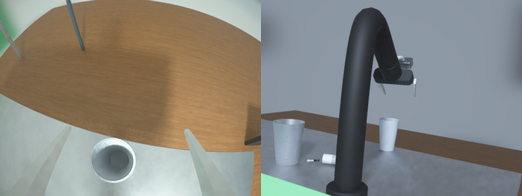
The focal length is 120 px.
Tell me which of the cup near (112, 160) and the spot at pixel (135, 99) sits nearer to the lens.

The cup near (112, 160)

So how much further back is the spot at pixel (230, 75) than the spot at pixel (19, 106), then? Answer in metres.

~1.10 meters

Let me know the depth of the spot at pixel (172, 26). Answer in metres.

~2.04 meters

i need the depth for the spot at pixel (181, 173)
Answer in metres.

~0.23 meters

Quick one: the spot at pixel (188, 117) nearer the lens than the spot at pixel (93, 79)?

Yes

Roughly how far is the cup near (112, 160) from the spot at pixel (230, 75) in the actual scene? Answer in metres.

~2.05 meters

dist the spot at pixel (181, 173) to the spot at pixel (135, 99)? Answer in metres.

~1.05 meters

